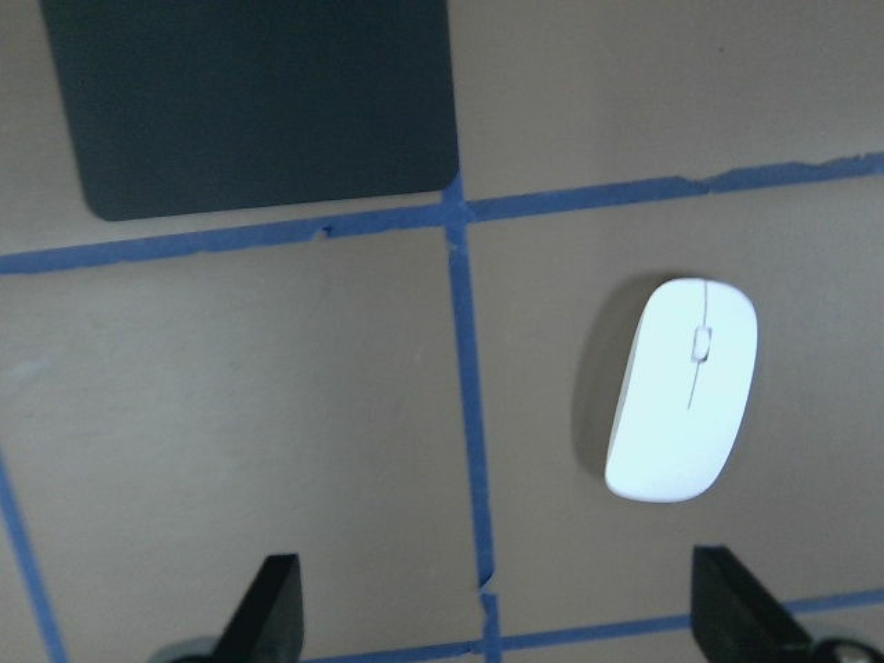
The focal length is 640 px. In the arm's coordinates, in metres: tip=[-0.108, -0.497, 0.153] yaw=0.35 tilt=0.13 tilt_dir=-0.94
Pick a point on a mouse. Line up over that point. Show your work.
Mouse: at (683, 401)
Going straight down, the gripper lands at: (457, 373)
Offset right in the image: about 0.106 m
Offset up in the image: about -0.012 m
Image right, in the arm's axes = (cos(yaw), sin(yaw)) = (cos(0.35), sin(0.35)) = (0.939, 0.343)
Image up, in the arm's axes = (-sin(yaw), cos(yaw)) = (-0.343, 0.939)
Move = offset right * image right + offset up * image up = 0.106 * (0.939, 0.343) + (-0.012) * (-0.343, 0.939) = (0.104, 0.025) m
New position = tip + move = (-0.108, -0.497) + (0.104, 0.025) = (-0.004, -0.472) m
Distance to move = sqrt(0.104^2 + 0.025^2) = 0.107 m
Already lined up (within 0.02 m)? 0.107 >= 0.02, so no
